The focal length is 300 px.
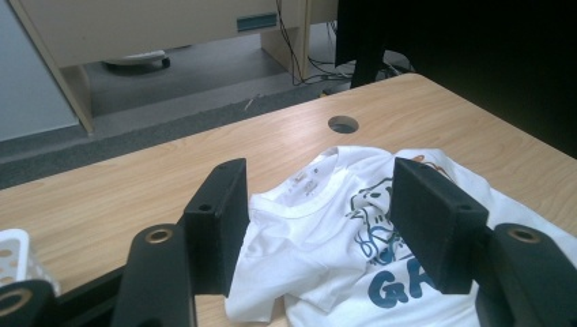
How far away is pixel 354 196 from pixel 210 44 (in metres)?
1.968

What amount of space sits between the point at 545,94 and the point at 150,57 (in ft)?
5.893

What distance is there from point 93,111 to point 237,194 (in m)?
1.682

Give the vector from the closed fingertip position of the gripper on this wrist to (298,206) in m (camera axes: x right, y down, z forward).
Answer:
(0.002, 0.044, 0.242)

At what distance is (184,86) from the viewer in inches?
63.90

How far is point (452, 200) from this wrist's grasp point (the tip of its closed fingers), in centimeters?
5.1

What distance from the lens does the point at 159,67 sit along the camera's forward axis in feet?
5.830

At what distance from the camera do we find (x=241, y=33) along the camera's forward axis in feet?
4.580

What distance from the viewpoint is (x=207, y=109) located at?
1.474 m

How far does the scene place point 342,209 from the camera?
0.353 m

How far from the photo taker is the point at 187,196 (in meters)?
0.363

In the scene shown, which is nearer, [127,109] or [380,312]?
[380,312]

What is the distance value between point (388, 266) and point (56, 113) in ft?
4.714

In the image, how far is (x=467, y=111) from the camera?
1.690 ft

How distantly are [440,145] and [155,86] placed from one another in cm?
156.6

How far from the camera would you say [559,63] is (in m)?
0.808

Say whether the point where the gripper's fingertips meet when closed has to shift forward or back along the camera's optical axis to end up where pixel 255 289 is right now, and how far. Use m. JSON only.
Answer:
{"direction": "forward", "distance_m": 0.140}

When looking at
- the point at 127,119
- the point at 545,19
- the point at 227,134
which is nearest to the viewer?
the point at 227,134

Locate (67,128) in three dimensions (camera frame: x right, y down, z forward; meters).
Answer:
(-0.968, -0.153, 1.280)

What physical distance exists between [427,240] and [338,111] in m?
0.440

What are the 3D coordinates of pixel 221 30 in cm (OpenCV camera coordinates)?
(-31.0, -60.8, 134.6)

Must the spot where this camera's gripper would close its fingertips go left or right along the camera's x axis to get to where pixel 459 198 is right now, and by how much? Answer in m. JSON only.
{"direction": "right", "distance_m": 0.034}

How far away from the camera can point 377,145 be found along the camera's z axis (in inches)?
17.40

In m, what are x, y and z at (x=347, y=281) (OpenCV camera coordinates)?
(0.055, 0.110, 0.276)

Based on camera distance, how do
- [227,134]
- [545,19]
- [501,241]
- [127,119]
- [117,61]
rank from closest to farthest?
[501,241]
[227,134]
[545,19]
[127,119]
[117,61]
